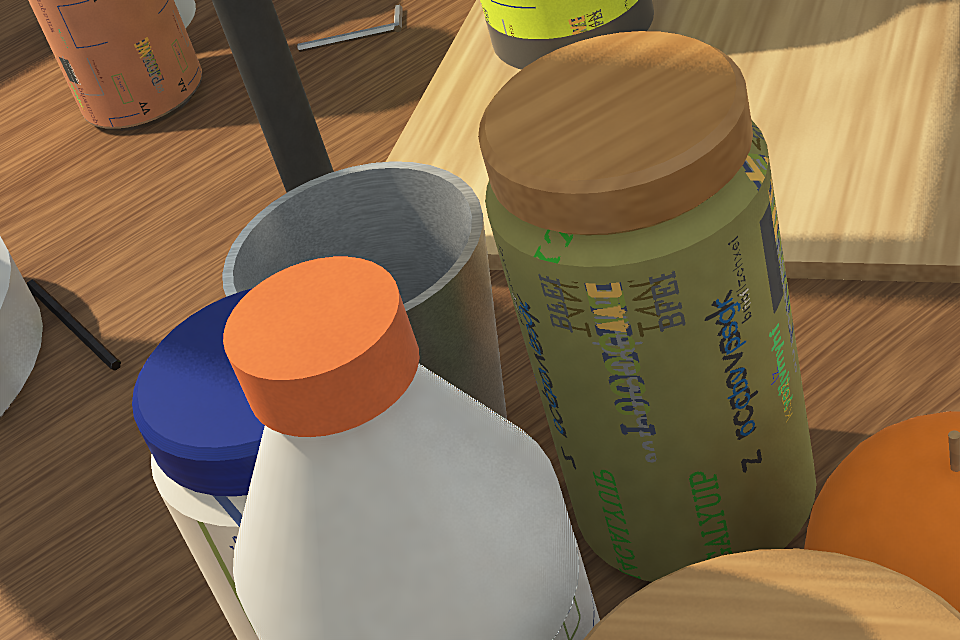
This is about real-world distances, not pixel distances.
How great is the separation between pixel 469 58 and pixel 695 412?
0.290m

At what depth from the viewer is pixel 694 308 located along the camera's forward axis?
1.179ft

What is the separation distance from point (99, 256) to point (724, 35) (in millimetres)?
247

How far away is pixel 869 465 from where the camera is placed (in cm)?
36.1

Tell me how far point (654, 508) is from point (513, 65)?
10.47 inches

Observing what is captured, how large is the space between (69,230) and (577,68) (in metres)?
0.308

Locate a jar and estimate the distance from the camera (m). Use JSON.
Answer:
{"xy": [652, 297], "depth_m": 0.355}

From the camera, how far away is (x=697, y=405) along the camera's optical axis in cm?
37.7

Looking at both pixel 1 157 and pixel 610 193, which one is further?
pixel 1 157

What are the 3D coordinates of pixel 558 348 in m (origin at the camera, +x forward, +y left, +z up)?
(0.376, -0.018, -0.007)

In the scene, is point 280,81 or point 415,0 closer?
point 280,81

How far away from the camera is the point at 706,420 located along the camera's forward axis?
0.381m

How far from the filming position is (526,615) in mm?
284

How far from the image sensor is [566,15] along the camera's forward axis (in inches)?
23.47

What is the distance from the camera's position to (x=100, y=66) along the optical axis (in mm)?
644

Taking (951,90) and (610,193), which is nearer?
(610,193)

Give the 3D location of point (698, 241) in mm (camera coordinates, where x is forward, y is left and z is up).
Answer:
(349, -47, 17)

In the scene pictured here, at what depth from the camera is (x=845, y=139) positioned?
54.1 cm
